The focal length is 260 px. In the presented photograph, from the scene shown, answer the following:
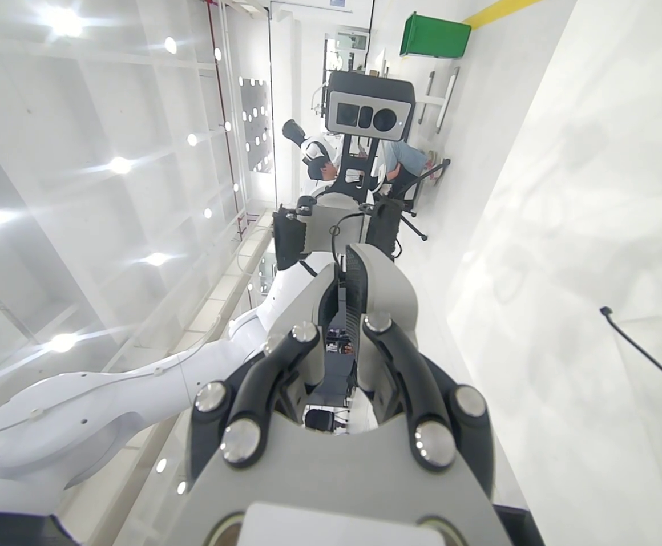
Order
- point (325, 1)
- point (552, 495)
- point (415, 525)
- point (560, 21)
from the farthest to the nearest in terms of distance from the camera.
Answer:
1. point (325, 1)
2. point (560, 21)
3. point (552, 495)
4. point (415, 525)

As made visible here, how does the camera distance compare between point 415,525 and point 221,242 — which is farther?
point 221,242

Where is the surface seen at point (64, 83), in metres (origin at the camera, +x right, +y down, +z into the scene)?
(-3.394, -2.425, 3.246)

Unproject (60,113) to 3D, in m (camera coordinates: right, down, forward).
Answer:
(-3.432, -2.038, 3.269)

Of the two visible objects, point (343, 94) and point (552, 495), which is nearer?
point (343, 94)

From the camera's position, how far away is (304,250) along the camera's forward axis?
8.36 inches

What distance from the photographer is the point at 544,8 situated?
112.4cm

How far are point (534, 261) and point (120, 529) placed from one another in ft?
20.316

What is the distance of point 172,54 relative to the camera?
4513 millimetres

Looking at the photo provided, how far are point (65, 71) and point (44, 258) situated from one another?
242.7cm

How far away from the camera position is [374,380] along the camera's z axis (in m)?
0.090

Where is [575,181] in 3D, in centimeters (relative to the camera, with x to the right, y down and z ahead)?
(22.3, -8.4, 21.9)

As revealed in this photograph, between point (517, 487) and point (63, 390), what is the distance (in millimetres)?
569

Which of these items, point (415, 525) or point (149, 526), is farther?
point (149, 526)

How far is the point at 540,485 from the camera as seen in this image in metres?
0.230

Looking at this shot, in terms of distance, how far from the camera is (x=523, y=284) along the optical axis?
0.879 feet

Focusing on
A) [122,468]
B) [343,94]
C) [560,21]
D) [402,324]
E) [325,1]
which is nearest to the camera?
[402,324]

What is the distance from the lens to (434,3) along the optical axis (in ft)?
8.513

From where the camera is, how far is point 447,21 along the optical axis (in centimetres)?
176.2

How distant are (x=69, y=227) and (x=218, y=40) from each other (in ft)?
16.311

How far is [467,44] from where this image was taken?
6.033 feet

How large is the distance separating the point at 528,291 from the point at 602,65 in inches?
8.30

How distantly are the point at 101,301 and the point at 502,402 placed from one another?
17.678 ft
